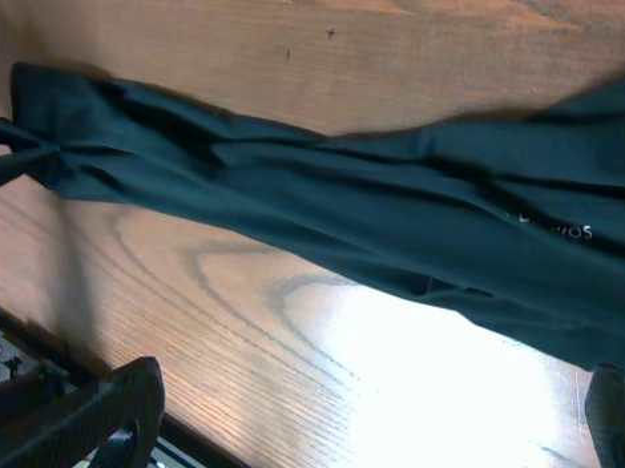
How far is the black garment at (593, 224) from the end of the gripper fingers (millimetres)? 184
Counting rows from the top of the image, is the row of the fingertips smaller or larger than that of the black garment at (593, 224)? larger
